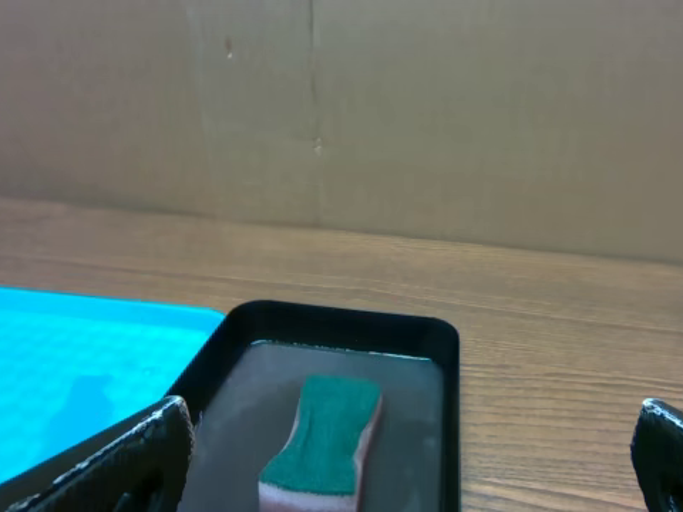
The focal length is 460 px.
[request] Should you shift left or right to be lined up with the sponge?
[reply] Left.
[request] To line the tool tip up with the sponge, do you move up or down in the image?
[reply] Down.
[request] How far forward is the sponge, measured from the fingertips along where the gripper points?
[reply] 11.1 cm.
